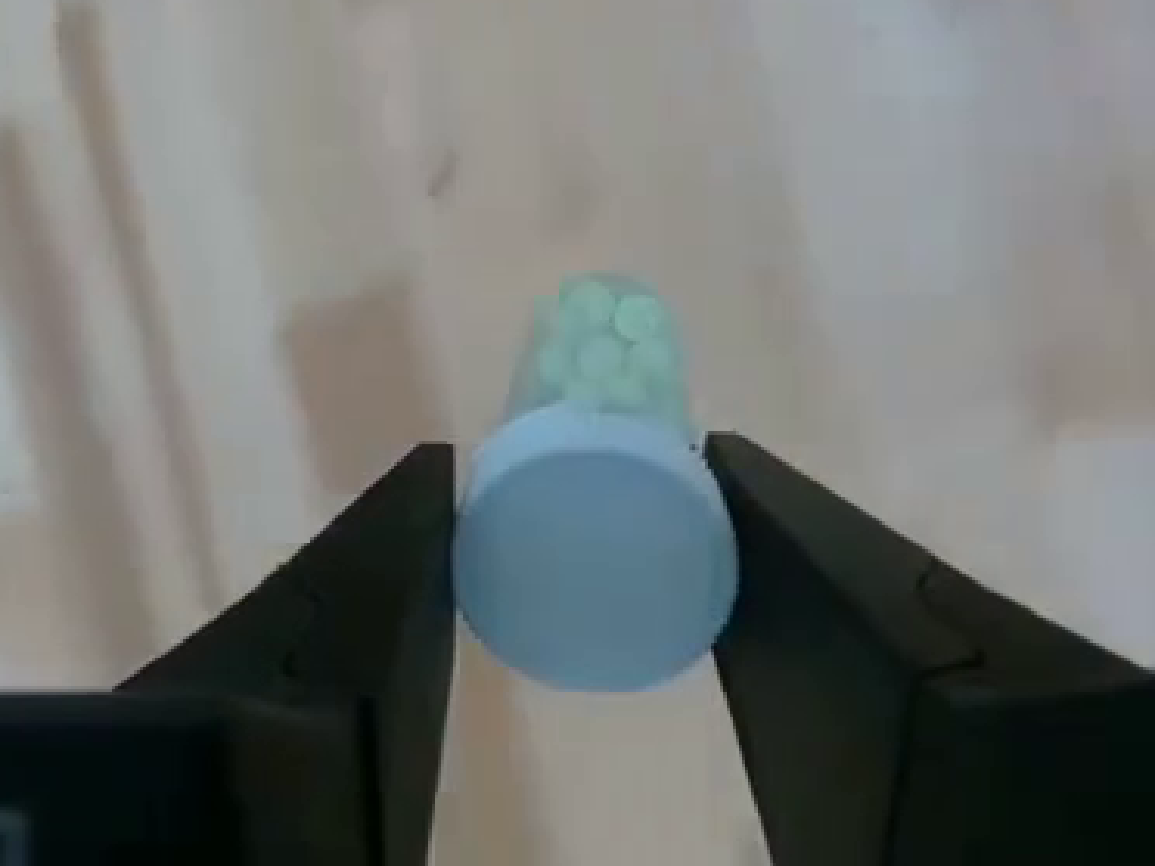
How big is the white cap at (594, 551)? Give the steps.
True size ~ 2.5 cm
Endpoints: (459, 526), (734, 577)
Size in the image = sqrt((734 - 459)**2 + (577 - 526)**2) = 280 px
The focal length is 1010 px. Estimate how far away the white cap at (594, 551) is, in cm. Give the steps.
Depth = focal length * true size / size in the image = 1010 * 2.5 / 280 = 9.0 cm
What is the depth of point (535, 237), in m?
0.25
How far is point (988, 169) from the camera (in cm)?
22.5
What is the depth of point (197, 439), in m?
0.28
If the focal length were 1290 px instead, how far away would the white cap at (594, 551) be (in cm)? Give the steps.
Depth = focal length * true size / size in the image = 1290 * 2.5 / 280 = 11.5 cm
